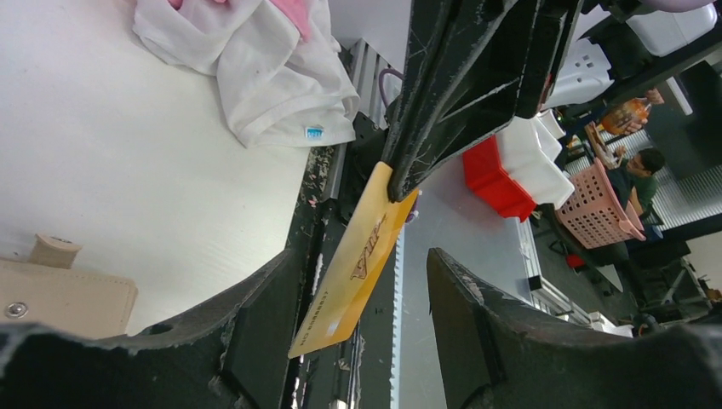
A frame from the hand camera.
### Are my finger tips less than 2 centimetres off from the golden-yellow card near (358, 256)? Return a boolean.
True

